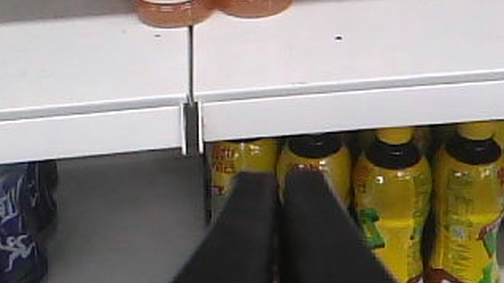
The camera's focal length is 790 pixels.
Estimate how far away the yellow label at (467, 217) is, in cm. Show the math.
Physical size ≈ 5.6 cm
Edge pixels: (434, 213), (500, 221)
Size in pixels = sqrt((500 - 434)^2 + (221 - 213)^2) = 66 px
Distance from the camera = focal length * physical size / size in pixels = 790 * 5.6 / 66 = 67.0 cm
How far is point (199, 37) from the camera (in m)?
0.604
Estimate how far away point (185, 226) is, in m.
0.856
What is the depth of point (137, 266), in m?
0.804
